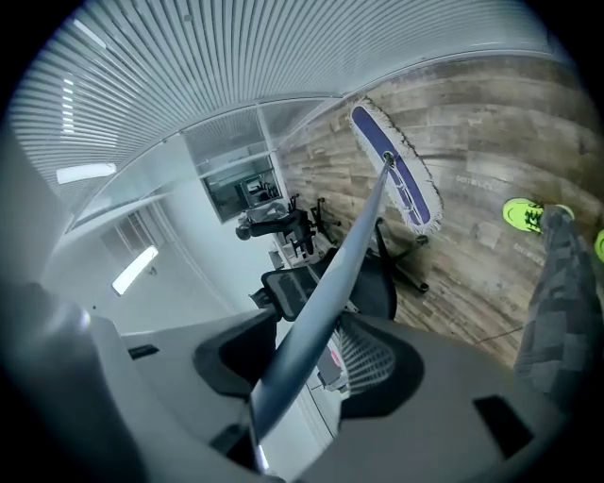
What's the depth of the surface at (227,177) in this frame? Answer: Roughly 321 cm
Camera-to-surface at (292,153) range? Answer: Roughly 226 cm
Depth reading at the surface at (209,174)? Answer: Roughly 288 cm
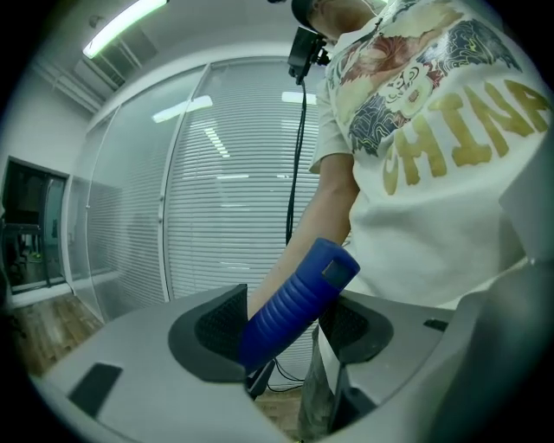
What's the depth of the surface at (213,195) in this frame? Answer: Roughly 57 cm
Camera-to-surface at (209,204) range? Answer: Roughly 57 cm
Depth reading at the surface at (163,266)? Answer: Roughly 54 cm
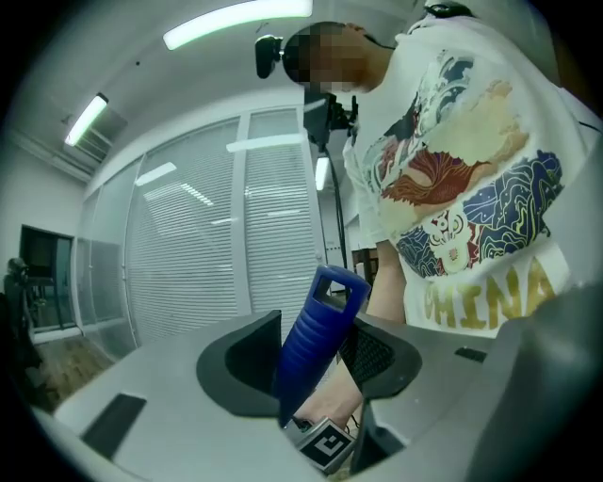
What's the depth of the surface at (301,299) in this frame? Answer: Roughly 77 cm
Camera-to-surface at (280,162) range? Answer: Roughly 89 cm
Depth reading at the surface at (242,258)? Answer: Roughly 80 cm
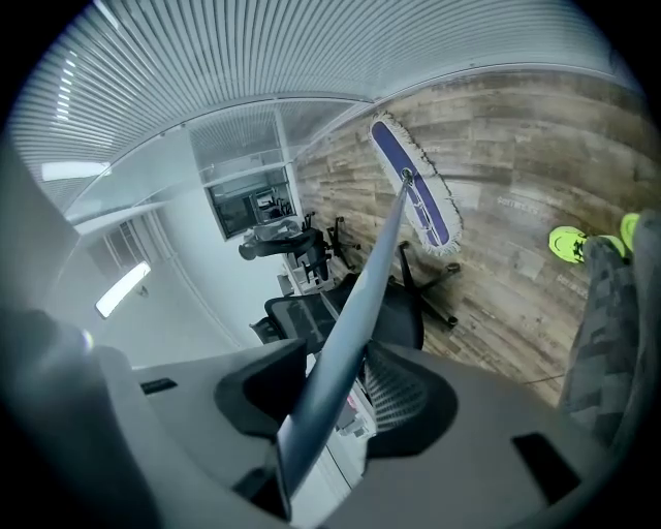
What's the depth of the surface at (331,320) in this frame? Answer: Roughly 104 cm
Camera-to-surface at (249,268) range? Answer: Roughly 346 cm
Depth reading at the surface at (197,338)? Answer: Roughly 281 cm
